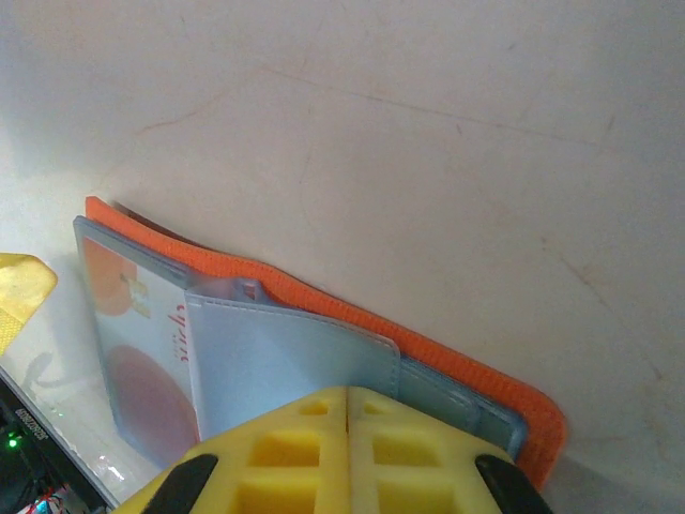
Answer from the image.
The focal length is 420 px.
How far is pixel (428, 54) from where the picture was taken?
Answer: around 6.5 cm
How far is pixel (401, 322) from where the picture was taken?
Answer: around 8.5 cm
How far is pixel (370, 290) from where the picture was taken?
Answer: around 8.8 cm
How far is pixel (180, 179) from where the picture was taken?
Answer: around 11.5 cm
How far is pixel (504, 246) from where the picture was taken?
Answer: around 6.8 cm
How far is pixel (177, 25) from where the picture was taken?
Answer: around 9.6 cm
How far off is pixel (504, 246) from pixel (658, 437)?
Answer: around 3.7 cm
Pixel (401, 322) is how far from pixel (180, 179)?
Answer: around 7.2 cm
